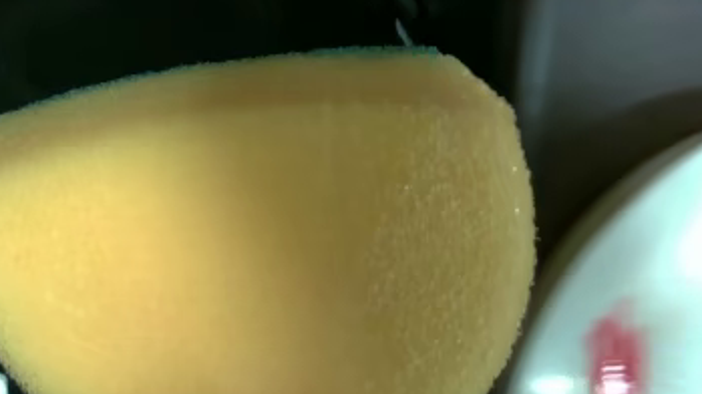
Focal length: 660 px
What distance separates the yellow foam sponge at 218,272 from the camera?
[1] 202 millimeters
[2] 44 millimeters
[3] 74 millimeters
[4] 122 millimeters
3

What distance separates point 628,77 from the camera?
[1] 78 millimeters
[2] 217 millimeters
[3] 131 millimeters
[4] 47 millimeters
2

What distance separates point 570,364 from the camera?
[1] 395 millimeters
[2] 242 millimeters
[3] 148 millimeters
2

